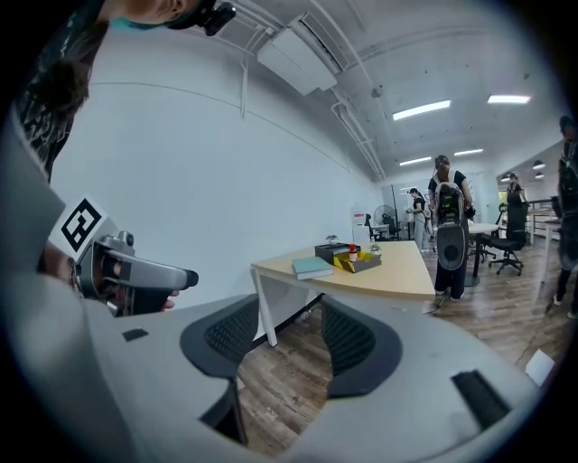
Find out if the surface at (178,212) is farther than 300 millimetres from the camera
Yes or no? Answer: Yes
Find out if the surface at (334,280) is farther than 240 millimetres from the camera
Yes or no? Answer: Yes
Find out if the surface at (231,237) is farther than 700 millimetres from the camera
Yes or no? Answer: Yes
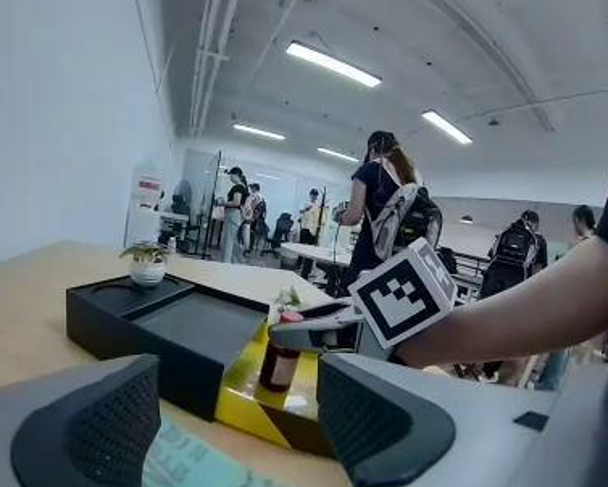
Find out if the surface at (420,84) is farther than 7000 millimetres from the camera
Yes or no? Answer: No
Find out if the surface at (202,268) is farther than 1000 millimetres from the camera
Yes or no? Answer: No
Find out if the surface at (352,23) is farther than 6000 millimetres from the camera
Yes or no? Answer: No
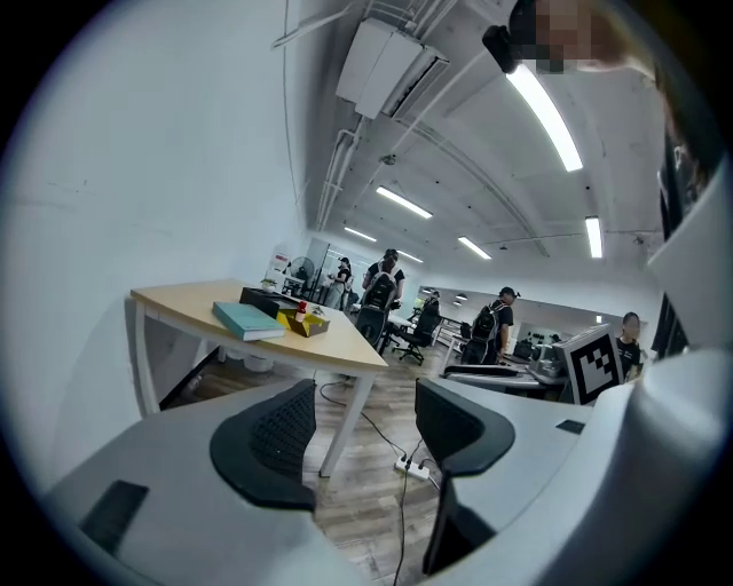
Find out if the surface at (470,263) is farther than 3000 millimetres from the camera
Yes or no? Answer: Yes
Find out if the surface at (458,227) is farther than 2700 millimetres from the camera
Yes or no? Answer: Yes
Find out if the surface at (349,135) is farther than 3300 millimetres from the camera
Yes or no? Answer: No
